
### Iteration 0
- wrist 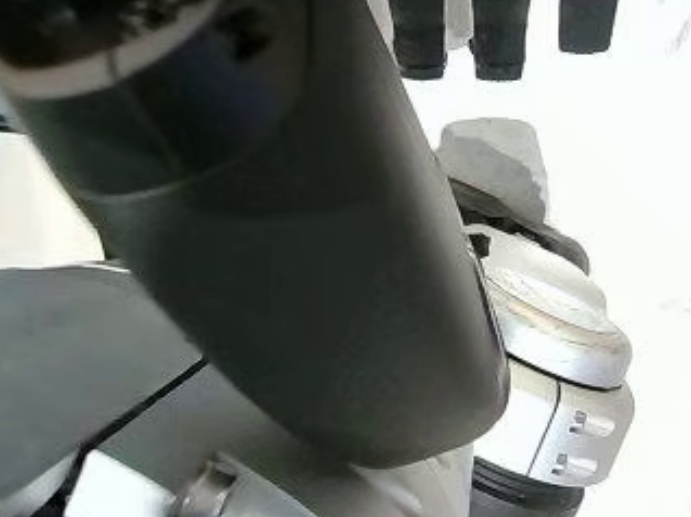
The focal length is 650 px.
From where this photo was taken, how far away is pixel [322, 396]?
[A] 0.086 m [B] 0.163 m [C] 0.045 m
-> A
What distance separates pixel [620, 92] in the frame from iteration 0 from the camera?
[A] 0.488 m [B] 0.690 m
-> B
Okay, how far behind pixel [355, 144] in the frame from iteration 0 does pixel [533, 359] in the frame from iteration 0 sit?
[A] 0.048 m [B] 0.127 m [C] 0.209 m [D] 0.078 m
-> C

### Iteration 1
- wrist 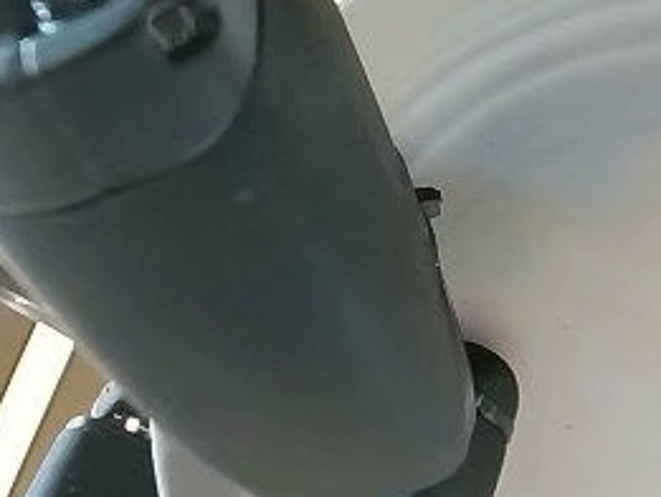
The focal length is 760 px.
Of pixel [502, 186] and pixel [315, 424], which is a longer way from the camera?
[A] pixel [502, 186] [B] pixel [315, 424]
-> A
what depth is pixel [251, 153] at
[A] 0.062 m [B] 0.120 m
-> A
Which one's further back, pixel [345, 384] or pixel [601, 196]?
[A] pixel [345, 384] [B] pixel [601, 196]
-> B

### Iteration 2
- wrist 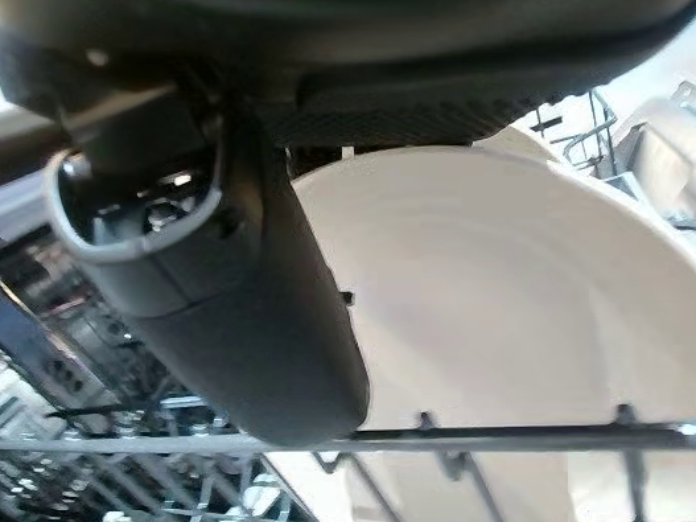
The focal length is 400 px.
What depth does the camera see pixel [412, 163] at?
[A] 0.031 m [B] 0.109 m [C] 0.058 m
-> B
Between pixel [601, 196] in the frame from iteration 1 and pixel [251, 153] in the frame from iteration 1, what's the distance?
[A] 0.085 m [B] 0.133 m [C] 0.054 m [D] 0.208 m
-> A

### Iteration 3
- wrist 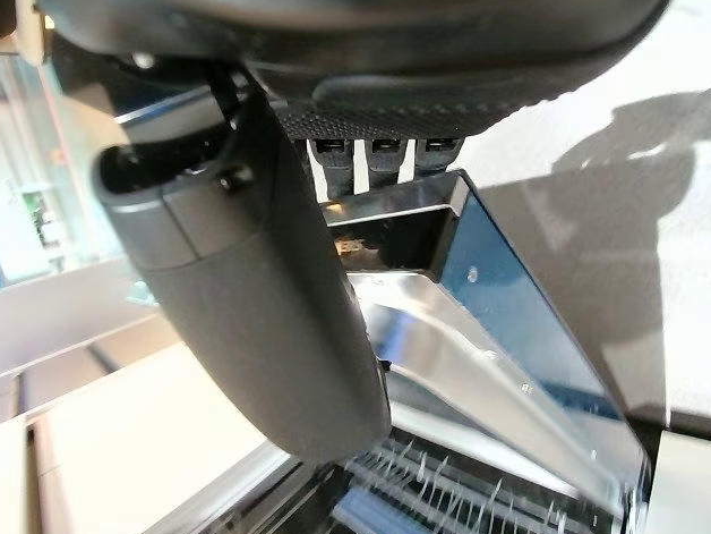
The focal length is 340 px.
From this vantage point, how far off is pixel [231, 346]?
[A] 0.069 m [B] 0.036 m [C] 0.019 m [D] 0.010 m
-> A
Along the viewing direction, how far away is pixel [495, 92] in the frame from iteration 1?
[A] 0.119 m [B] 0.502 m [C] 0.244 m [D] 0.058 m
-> A
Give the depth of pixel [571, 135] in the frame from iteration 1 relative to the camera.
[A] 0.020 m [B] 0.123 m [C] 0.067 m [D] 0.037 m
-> B
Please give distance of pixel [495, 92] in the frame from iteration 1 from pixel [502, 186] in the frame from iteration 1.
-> 0.018 m
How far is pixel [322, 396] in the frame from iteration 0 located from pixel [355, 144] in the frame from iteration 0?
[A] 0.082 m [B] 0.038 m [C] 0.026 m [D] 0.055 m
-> B
